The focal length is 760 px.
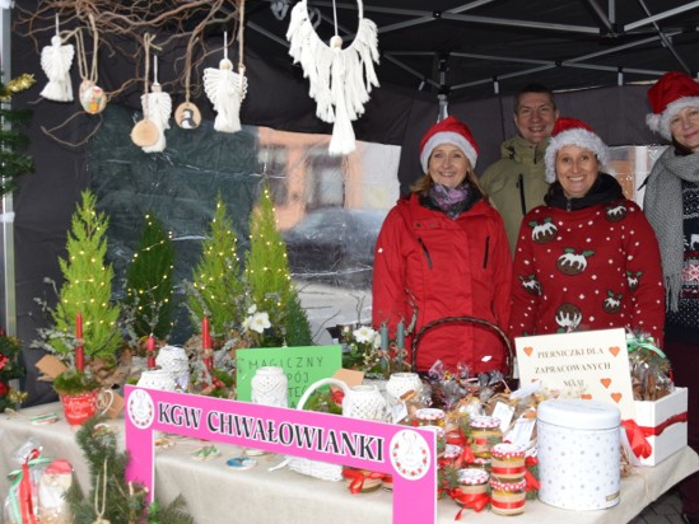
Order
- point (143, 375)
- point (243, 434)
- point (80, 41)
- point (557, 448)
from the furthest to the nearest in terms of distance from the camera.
point (80, 41), point (143, 375), point (243, 434), point (557, 448)

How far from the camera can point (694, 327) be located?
2771mm

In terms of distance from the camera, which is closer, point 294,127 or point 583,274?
point 583,274

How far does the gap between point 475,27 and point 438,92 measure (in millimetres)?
1234

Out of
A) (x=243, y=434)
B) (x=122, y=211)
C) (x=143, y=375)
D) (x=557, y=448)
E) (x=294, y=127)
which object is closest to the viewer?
(x=557, y=448)

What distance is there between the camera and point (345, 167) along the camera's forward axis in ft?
17.9

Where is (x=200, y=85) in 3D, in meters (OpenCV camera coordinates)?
(-0.71, -0.85, 3.74)

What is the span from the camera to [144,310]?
11.7 feet

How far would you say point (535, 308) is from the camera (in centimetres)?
277

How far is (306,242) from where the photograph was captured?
5.22m

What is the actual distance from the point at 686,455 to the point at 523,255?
1001mm

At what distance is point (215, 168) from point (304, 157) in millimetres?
781

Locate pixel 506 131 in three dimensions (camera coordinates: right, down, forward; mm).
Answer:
(1192, -993, 5705)

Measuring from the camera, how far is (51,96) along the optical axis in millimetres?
2907

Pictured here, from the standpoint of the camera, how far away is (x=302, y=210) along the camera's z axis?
5153 mm

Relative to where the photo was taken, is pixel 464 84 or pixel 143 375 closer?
pixel 143 375

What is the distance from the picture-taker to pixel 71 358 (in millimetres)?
2663

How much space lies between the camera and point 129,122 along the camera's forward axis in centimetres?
374

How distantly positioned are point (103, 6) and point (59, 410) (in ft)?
4.91

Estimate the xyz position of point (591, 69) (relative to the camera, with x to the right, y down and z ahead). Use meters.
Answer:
(1.65, -1.32, 5.05)

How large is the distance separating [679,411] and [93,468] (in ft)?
5.07

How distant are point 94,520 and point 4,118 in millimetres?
1605
